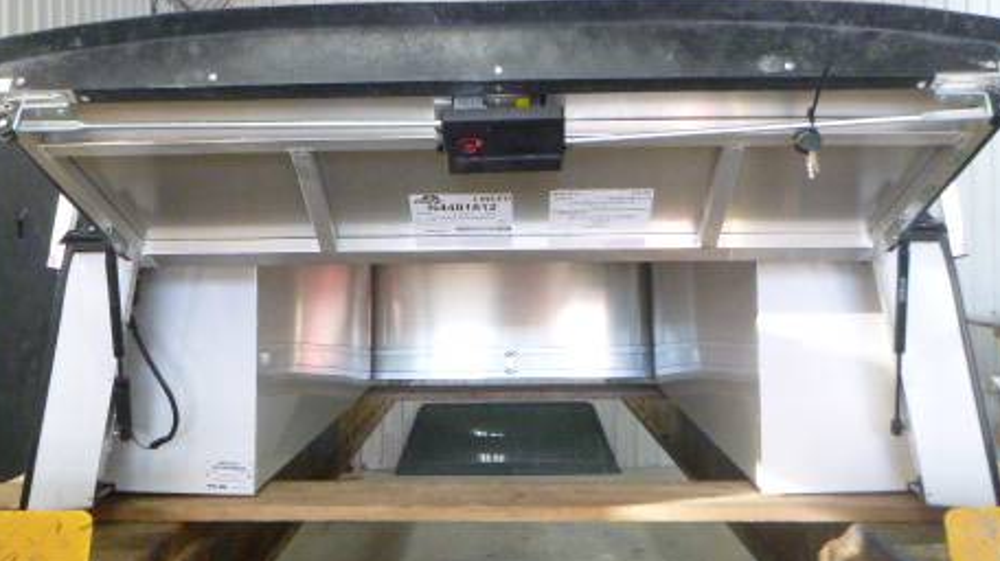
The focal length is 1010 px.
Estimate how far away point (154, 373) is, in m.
1.765
